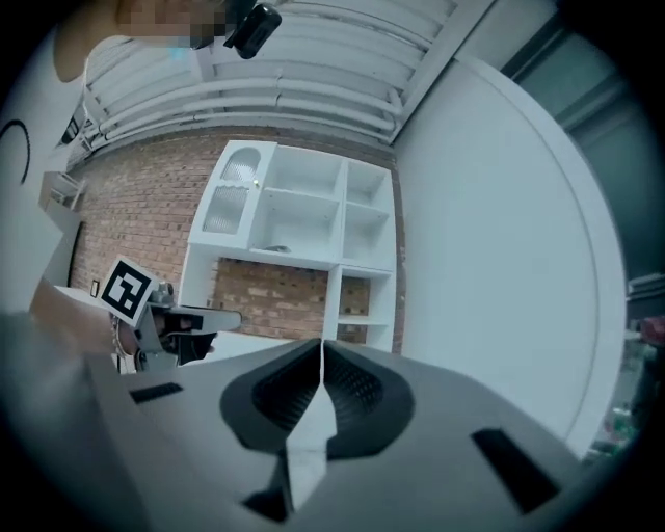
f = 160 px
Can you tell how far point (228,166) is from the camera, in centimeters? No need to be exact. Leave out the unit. 67
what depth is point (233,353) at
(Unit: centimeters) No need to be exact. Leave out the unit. 68
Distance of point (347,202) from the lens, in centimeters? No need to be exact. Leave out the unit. 76
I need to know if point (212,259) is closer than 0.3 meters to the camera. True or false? False.
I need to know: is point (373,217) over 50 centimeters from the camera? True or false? True.
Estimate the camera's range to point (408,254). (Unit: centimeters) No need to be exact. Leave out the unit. 105
